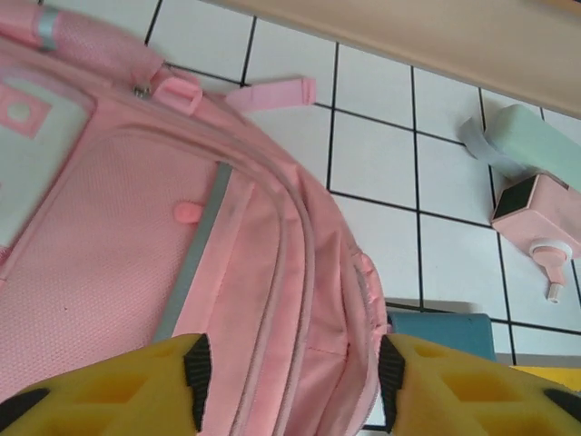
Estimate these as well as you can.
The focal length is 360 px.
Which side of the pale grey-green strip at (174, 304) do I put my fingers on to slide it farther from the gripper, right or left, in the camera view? Right
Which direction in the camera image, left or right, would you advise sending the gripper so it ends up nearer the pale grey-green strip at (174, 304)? Left
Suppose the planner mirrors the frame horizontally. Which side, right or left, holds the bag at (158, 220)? Right
